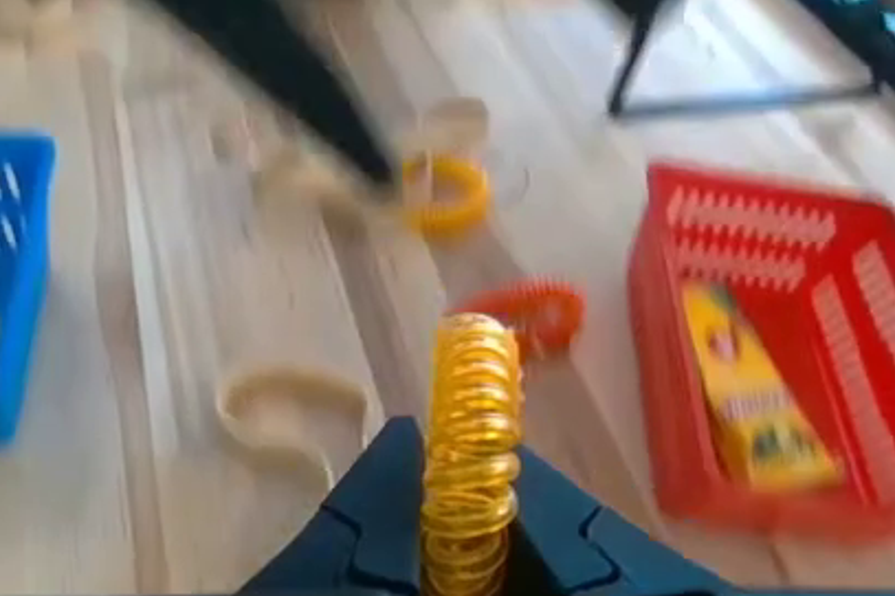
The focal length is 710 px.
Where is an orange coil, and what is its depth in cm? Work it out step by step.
Position in the image: (535, 306)
Edge pixels: (501, 289), (571, 339)
Size in the image = √((571 - 501)² + (339 - 289)²) = 86 px
Physical size ≈ 3.7 cm
Distance = focal length · physical size / size in the image = 710 · 3.7 / 86 = 30.5 cm
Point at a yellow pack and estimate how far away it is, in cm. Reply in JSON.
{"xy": [775, 454], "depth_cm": 27.0}
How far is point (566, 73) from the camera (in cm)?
44.3
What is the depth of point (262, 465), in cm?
26.3
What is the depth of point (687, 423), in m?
0.24
